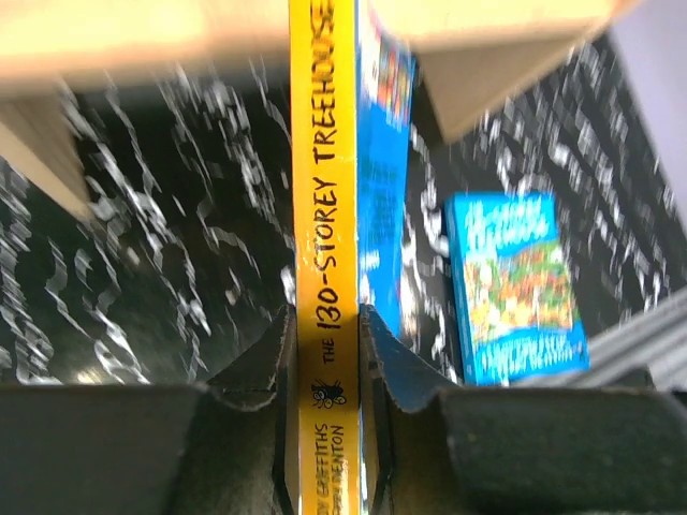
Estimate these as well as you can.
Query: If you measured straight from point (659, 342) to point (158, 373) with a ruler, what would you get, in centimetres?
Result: 60.9 cm
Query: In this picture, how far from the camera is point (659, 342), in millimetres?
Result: 549 mm
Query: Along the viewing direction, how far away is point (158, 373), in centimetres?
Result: 35.6 cm
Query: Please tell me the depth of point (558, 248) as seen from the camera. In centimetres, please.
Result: 48.0 cm
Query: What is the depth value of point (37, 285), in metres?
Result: 0.337 m
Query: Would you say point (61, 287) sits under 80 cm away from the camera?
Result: Yes
